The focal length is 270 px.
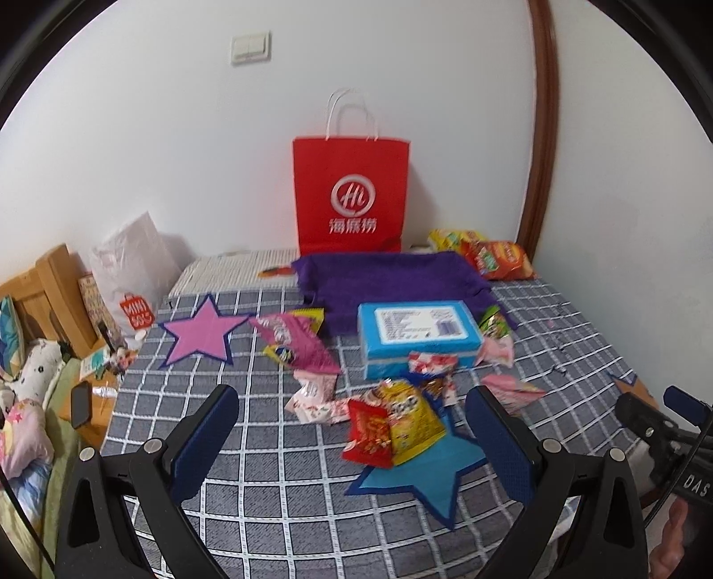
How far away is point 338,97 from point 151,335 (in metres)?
0.61

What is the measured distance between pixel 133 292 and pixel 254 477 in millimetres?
519

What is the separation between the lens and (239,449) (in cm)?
25.1

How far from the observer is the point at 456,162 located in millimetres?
604

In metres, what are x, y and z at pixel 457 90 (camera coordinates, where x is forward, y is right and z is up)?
(0.481, 0.264, 0.546)

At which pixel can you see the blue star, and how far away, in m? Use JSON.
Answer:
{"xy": [424, 481], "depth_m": 0.228}

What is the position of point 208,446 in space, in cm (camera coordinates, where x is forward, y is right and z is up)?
(7.7, -4.9, -4.8)

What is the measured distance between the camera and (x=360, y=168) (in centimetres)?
47.2

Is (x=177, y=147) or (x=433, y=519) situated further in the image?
(x=177, y=147)

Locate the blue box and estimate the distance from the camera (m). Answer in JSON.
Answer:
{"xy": [419, 339], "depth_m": 0.326}

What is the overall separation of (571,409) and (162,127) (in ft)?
3.13

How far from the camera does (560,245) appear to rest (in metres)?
0.62

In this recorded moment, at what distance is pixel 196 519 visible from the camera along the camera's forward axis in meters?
0.17

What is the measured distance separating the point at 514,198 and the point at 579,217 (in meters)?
0.22

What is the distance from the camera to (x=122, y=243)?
16.07 inches

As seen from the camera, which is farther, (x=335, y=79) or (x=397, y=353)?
(x=335, y=79)

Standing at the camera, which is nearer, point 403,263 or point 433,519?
point 433,519

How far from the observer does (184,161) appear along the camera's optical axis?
48.2 cm

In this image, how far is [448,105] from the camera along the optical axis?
0.51m
